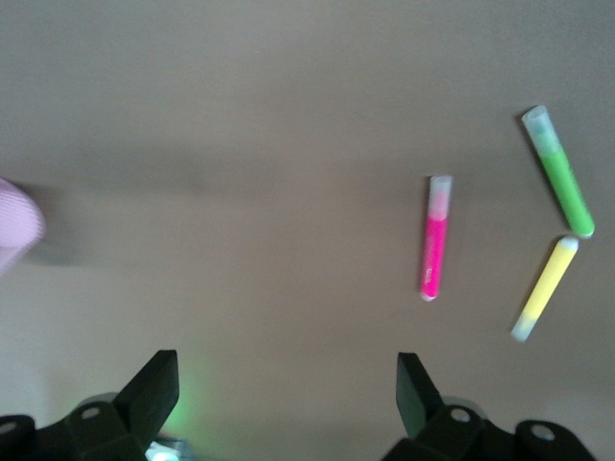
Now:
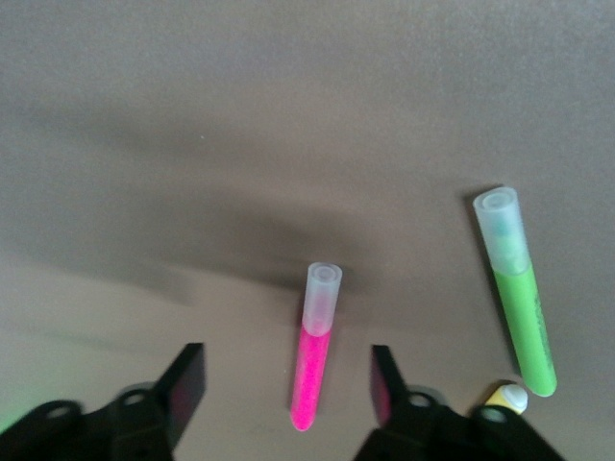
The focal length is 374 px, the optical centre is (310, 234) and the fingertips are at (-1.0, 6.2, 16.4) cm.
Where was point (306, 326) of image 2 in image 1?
[431, 216]
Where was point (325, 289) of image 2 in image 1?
[442, 187]
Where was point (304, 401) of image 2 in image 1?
[431, 274]
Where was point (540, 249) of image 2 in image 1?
[565, 137]
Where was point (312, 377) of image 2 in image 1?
[437, 252]
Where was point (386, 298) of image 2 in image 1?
[476, 189]
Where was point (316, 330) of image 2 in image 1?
[439, 216]
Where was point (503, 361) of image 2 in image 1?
[556, 221]
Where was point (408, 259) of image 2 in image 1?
[486, 162]
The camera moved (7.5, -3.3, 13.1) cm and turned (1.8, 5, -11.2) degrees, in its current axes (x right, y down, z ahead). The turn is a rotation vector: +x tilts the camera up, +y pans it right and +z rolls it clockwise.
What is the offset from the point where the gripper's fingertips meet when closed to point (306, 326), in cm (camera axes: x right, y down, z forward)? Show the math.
In image 1: (431, 216)
Lens distortion: small
Corrected for the turn = (431, 216) rotated by (-1.8, -5, 11.2) degrees = (396, 248)
Disparity in x = 396 - 306 = 90 px
Pixels from centre = 396 - 310 = 86 px
Depth = (focal length * move right - pixels from centre * move ahead) / disparity = (374 * 7.5 - 86 * 13.1) / 90 = (2805 - 1126.6) / 90 = 1678.4 / 90 = 18.6 cm
Right of the camera = (x - centre x) * depth / focal length = (306 - 310) * 18.6 / 374 = -0.2 cm
Down from the camera = (y - centre y) * depth / focal length = (326 - 234) * 18.6 / 374 = 4.6 cm
From the fingertips = (right, down, depth) - fingertips = (-0.2, 4.6, 18.6) - (-1.0, 6.2, 16.4) = (0.8, -1.6, 2.2) cm
Would the fingertips close on that exact spot? no
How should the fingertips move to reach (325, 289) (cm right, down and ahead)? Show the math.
In image 1: (442, 187)
Lens distortion: small
Corrected for the turn = (442, 187) rotated by (-1.8, -5, 11.2) degrees = (411, 223)
Disparity in x = 411 - 325 = 86 px
Pixels from centre = 411 - 310 = 101 px
Depth = (focal length * move right - pixels from centre * move ahead) / disparity = (374 * 7.5 - 101 * 13.1) / 86 = (2805 - 1323.1) / 86 = 1481.9 / 86 = 17.2 cm
Right of the camera = (x - centre x) * depth / focal length = (325 - 310) * 17.2 / 374 = 0.7 cm
Down from the camera = (y - centre y) * depth / focal length = (289 - 234) * 17.2 / 374 = 2.5 cm
From the fingertips = (right, down, depth) - fingertips = (0.7, 2.5, 17.2) - (-1.0, 6.2, 16.4) = (1.7, -3.7, 0.8) cm
Would the fingertips close on that exact spot? no
